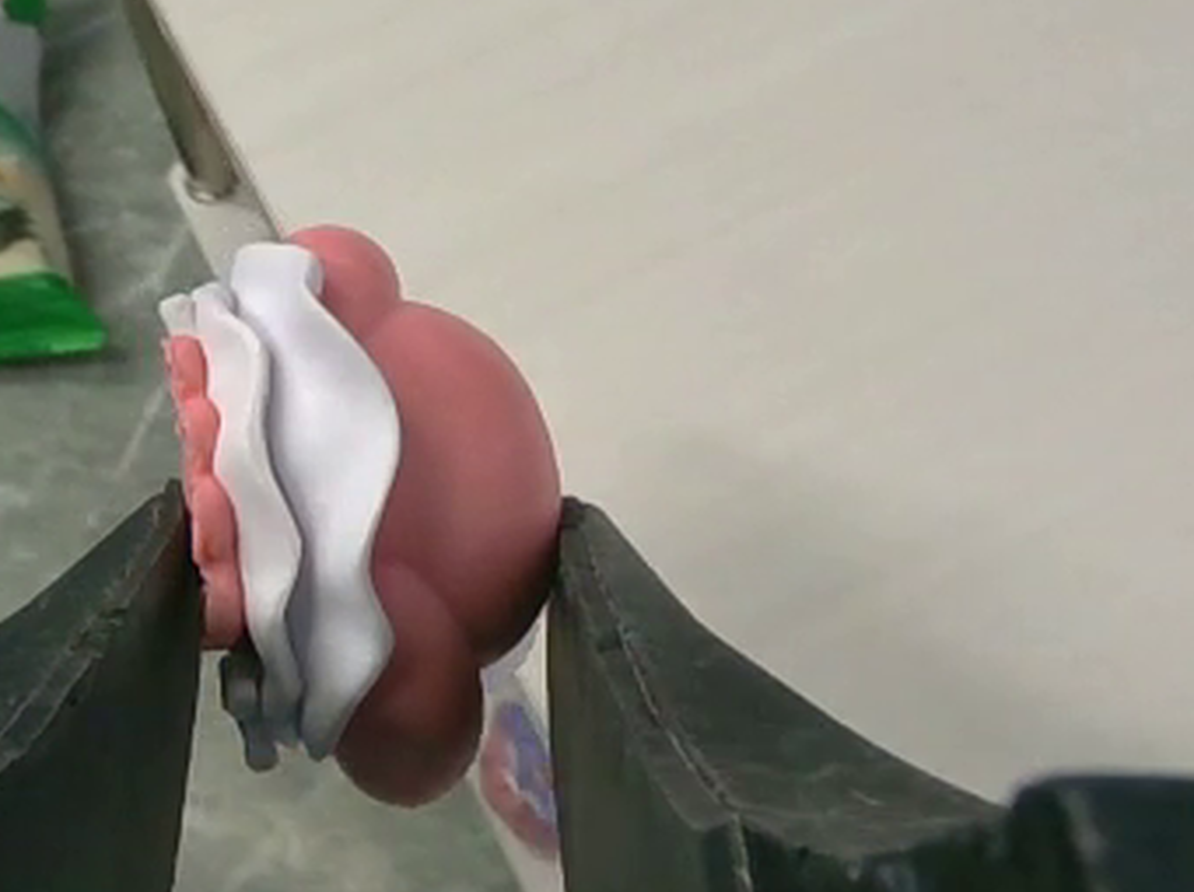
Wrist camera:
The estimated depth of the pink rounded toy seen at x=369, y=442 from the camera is 12.6 centimetres.
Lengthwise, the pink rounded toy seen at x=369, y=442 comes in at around 5.9 centimetres.
